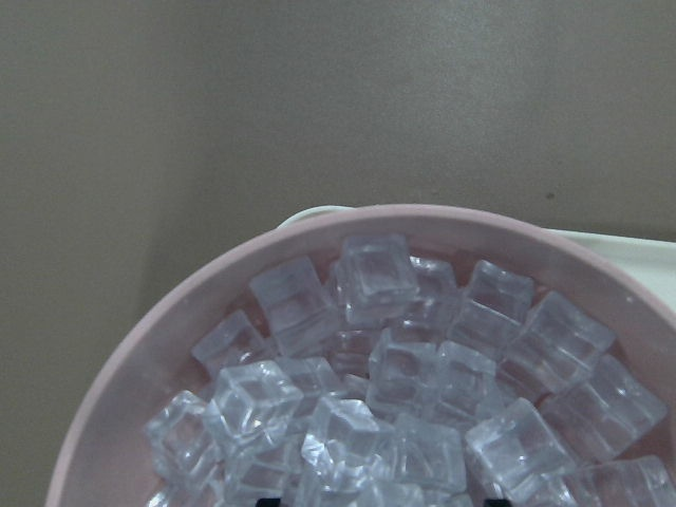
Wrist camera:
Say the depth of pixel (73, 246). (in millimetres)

About 241 mm.

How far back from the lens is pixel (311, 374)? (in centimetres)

17.0 cm, roughly.

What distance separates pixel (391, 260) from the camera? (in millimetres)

Close to 187 mm.

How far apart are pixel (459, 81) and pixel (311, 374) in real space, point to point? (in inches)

Best guess: 6.2 in.

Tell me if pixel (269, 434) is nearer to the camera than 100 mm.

No

